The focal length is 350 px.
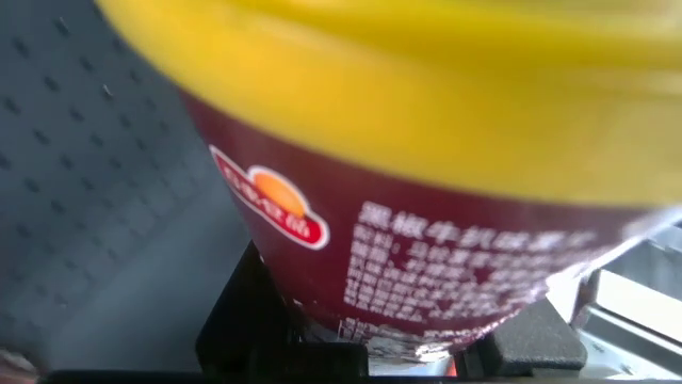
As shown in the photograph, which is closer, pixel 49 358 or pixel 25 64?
pixel 25 64

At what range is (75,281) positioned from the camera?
290mm

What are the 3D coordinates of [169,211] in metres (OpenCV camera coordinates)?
(-0.171, 0.016, 0.349)

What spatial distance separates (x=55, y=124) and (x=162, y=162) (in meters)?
0.092

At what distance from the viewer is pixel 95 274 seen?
30.4 cm

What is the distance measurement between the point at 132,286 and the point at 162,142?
0.131 meters

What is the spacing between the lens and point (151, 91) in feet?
0.917

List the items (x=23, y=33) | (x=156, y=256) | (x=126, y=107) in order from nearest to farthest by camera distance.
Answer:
(x=23, y=33) → (x=126, y=107) → (x=156, y=256)

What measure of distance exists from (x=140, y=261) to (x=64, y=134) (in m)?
0.135

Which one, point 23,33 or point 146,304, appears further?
point 146,304

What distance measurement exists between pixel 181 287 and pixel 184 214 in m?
0.079

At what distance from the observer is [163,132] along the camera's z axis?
30.4cm

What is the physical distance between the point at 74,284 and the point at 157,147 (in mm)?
133

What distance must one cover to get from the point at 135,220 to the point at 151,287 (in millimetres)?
63

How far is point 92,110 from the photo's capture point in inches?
9.74

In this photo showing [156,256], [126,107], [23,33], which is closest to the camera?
[23,33]

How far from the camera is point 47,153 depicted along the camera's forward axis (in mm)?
234

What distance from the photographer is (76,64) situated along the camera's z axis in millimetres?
227

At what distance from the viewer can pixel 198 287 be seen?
311 millimetres

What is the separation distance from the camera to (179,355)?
275 millimetres

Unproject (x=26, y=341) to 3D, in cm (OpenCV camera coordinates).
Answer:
(-24.9, 11.5, 27.5)

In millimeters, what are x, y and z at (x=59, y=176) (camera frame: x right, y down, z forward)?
(-200, -14, 246)
